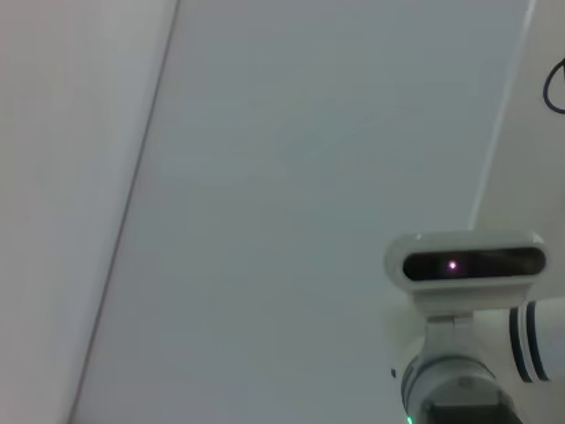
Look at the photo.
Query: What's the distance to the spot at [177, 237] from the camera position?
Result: Roughly 1004 mm
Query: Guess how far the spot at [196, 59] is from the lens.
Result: Roughly 1013 mm
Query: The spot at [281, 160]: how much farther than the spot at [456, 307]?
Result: Roughly 407 mm
